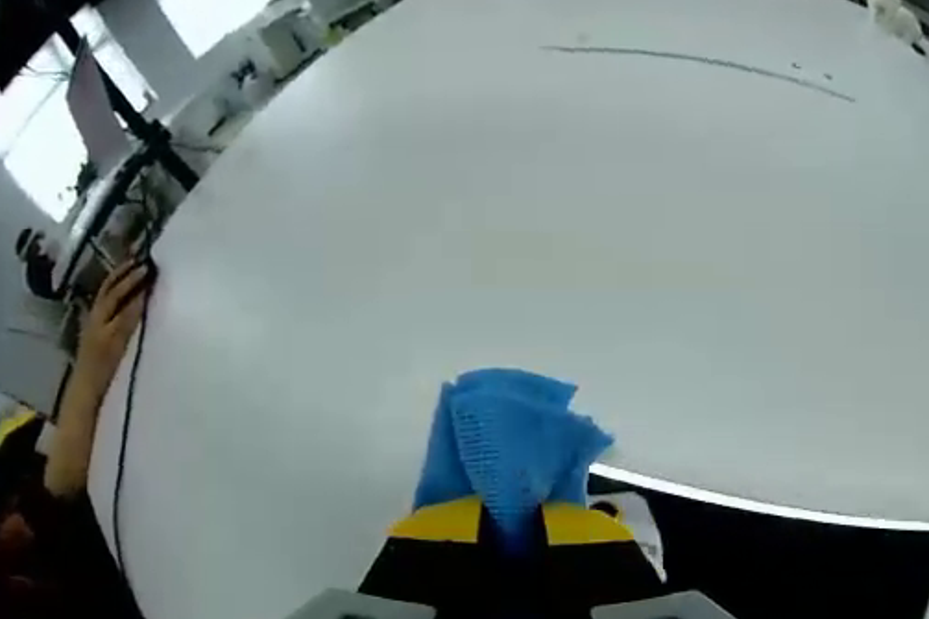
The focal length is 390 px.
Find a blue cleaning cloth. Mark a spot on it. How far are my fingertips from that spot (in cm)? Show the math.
Where the fingertips would meet: at (527, 485), depth ≈ 12.8 cm
Blue cleaning cloth: at (510, 446), depth ≈ 10.5 cm
Ahead = object depth − fingertip depth = 10.5 − 12.8 = -2.3 cm
Right of the fingertips ≈ -0.7 cm
Down from the fingertips ≈ -2.2 cm
Straight-line distance = √(ahead² + right² + down²) = √((-2.3)² + (-0.7)² + (-2.2)²) = 3.3 cm
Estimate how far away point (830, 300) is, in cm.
13.0
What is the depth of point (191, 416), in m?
0.197
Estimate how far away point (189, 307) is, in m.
0.255
